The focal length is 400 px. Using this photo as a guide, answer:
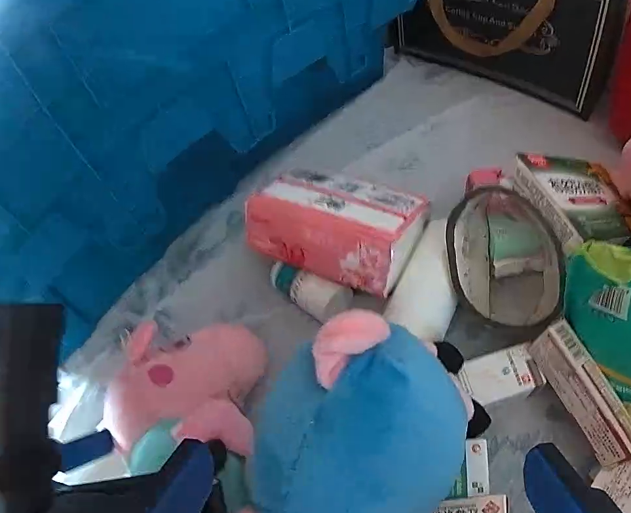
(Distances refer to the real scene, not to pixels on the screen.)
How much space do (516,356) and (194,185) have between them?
0.30 meters

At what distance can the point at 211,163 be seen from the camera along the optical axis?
0.35 m

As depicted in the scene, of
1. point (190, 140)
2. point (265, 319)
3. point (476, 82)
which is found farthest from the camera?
point (476, 82)

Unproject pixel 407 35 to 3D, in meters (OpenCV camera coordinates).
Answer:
(0.112, -0.306, 0.479)

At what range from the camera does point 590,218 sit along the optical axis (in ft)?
0.78

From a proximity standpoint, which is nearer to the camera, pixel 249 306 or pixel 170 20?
pixel 170 20

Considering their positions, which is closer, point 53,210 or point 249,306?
point 53,210

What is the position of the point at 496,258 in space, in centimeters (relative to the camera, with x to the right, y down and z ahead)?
(13.1, -0.2, 27.4)

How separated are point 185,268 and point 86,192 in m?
0.14

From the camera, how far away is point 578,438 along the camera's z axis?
0.695 feet

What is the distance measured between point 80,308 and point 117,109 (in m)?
0.20

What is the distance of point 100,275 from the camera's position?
335 millimetres

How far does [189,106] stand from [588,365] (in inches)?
12.23

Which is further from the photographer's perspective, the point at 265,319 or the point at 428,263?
the point at 265,319

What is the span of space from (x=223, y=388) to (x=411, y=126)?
0.31m

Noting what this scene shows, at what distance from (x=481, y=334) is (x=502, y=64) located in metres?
0.35

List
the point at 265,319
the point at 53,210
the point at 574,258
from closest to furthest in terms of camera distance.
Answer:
the point at 574,258 → the point at 53,210 → the point at 265,319

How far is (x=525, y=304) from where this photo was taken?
0.26m

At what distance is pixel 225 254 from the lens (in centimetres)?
35.7

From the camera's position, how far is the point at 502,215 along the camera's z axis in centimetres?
27.4

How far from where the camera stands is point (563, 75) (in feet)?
1.19

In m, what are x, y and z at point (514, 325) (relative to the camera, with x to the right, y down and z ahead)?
(0.124, 0.040, 0.229)

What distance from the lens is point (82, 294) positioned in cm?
32.7
